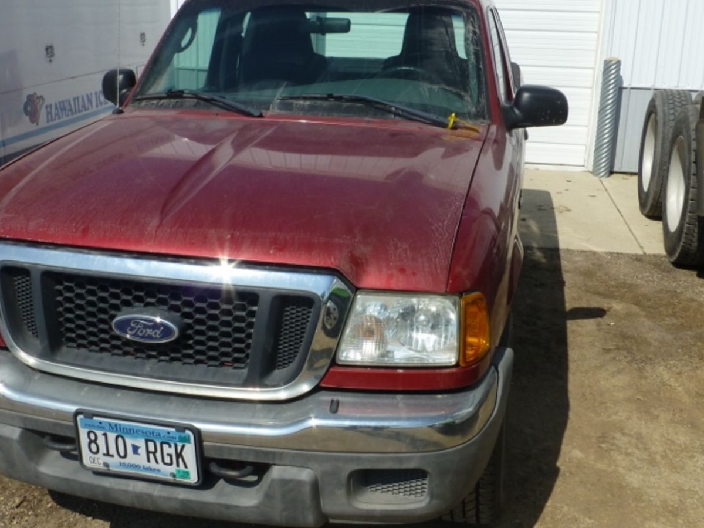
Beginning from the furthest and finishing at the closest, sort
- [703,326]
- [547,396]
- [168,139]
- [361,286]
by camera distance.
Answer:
[703,326], [547,396], [168,139], [361,286]

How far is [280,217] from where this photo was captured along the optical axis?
2534 mm

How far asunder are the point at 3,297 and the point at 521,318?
3.30m

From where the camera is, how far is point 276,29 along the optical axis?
3928 mm

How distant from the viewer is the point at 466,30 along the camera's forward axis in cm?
387

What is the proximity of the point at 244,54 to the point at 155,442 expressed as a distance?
80.5 inches

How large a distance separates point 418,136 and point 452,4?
0.91 m

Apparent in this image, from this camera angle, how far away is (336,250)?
7.93ft

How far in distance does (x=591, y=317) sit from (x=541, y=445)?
1377 millimetres

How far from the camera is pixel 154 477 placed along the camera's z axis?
8.31 ft

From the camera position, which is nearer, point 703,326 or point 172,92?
point 172,92

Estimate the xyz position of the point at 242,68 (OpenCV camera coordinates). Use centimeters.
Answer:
(-50, -88, 388)

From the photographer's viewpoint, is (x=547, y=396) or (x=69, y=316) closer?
(x=69, y=316)

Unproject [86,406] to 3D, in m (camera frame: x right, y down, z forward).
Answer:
(-0.76, 0.41, 2.50)

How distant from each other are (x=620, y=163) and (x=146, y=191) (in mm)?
7490

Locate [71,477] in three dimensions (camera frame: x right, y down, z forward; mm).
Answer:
(-837, 635, 2615)

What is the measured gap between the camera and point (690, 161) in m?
5.81

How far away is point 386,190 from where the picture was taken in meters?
2.77

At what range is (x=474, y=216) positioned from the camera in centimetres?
270

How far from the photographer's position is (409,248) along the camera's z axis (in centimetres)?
247

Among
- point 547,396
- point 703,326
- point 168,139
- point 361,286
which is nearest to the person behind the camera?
point 361,286

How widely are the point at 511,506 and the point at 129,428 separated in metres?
1.56

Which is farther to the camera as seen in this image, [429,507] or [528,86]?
[528,86]
